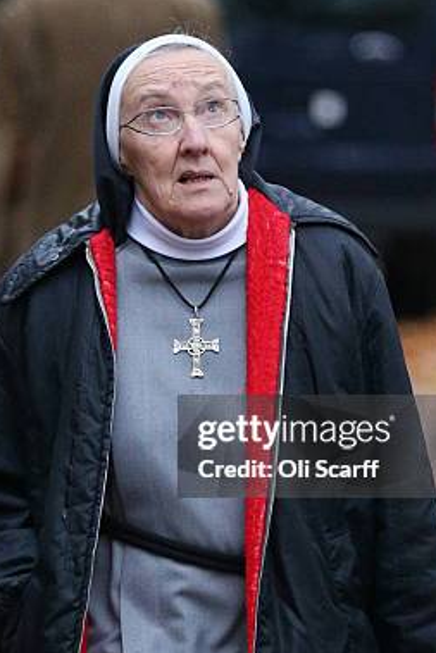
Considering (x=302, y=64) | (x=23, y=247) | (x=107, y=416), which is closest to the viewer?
(x=107, y=416)

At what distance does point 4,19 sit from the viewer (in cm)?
1777

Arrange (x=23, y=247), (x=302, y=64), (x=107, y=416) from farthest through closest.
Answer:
(x=302, y=64)
(x=23, y=247)
(x=107, y=416)

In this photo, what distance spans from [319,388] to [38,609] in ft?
1.45

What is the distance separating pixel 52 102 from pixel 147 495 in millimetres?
9021

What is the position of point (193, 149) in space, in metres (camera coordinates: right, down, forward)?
(-0.03, -0.22, 8.68)

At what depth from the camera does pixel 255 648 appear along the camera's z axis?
27.5 ft

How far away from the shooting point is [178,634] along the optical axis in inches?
334

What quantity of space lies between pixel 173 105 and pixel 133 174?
0.11 meters

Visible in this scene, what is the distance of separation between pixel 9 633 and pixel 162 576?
27 centimetres

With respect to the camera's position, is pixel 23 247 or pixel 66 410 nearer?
pixel 66 410

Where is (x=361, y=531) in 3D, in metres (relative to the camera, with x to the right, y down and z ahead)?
(0.18, 0.26, 8.60)

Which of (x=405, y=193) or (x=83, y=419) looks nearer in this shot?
(x=83, y=419)

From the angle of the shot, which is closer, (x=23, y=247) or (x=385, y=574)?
(x=385, y=574)

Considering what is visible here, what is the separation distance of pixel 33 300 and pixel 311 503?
0.49 metres

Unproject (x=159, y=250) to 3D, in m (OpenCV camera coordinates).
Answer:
(-0.07, -0.10, 8.70)

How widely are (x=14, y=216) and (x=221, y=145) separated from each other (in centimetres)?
897

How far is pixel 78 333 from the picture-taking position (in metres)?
8.59

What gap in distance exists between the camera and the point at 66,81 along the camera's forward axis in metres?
17.5

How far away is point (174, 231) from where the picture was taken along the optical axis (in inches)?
343

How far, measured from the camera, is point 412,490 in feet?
28.3

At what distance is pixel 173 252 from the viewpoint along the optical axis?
868 centimetres

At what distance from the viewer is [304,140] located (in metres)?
33.1
